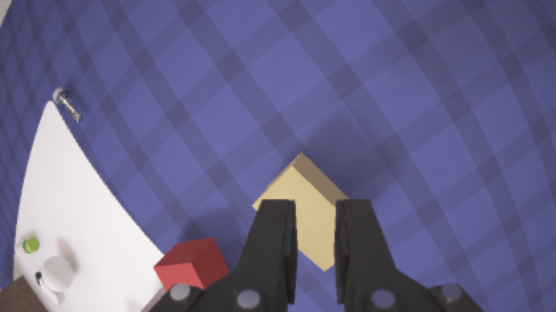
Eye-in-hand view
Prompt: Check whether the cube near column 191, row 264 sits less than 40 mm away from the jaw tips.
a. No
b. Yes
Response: a. No

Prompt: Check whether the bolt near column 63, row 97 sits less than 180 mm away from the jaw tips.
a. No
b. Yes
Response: a. No

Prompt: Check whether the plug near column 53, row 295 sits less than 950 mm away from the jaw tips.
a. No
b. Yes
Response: b. Yes

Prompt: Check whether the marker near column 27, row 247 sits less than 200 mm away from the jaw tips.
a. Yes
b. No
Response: b. No

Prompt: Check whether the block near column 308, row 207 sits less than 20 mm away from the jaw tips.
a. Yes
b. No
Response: b. No

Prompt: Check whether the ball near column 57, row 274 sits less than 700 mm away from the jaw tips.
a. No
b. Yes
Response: b. Yes

